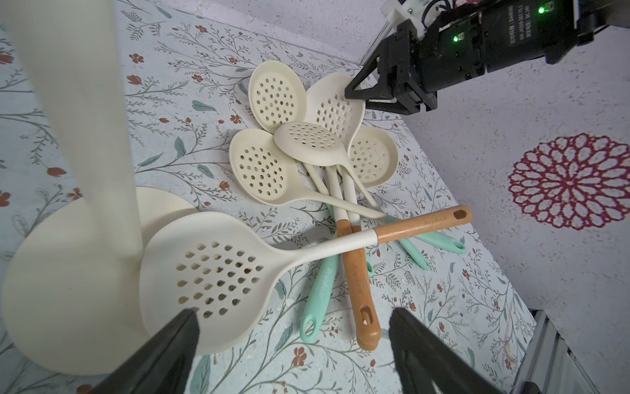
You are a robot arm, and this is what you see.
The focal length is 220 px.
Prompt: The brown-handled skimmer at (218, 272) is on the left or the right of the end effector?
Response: Left

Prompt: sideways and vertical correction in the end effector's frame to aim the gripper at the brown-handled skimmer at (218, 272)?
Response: Left by 3.0 inches, down by 2.7 inches

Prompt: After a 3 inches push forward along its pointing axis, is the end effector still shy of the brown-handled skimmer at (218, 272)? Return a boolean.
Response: True

